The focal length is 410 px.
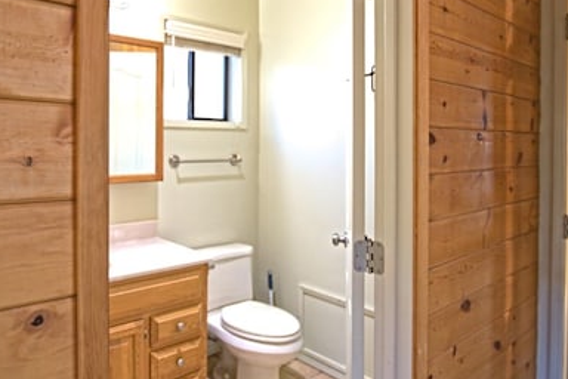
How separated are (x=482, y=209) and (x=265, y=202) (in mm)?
1729

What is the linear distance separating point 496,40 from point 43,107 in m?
1.50

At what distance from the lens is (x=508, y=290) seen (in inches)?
65.3

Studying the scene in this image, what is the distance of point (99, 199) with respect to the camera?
600mm

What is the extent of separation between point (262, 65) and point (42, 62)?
8.19ft

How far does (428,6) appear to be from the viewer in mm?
1130

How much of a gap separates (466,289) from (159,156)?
68.4 inches

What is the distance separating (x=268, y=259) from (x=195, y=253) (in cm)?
82

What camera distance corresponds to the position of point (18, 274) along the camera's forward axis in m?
0.55

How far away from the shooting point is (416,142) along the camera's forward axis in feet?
3.71

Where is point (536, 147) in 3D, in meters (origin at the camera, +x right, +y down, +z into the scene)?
(1.06, -0.19, 1.83)

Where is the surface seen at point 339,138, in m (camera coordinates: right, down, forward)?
(0.33, -0.33, 2.55)

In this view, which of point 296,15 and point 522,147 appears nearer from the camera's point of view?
point 522,147

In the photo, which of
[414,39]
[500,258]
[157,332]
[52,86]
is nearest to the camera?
[52,86]

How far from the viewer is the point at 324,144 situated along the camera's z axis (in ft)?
8.61

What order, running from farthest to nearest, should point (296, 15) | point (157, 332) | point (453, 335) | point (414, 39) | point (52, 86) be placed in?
1. point (296, 15)
2. point (157, 332)
3. point (453, 335)
4. point (414, 39)
5. point (52, 86)

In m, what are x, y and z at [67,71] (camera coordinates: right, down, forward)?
(-0.32, -0.17, 0.56)

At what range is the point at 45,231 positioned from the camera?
56 cm

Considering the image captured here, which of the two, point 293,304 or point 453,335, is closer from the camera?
point 453,335

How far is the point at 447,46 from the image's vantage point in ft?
4.05

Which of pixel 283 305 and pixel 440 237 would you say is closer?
pixel 440 237

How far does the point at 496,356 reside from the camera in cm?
160

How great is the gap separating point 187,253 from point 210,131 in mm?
869
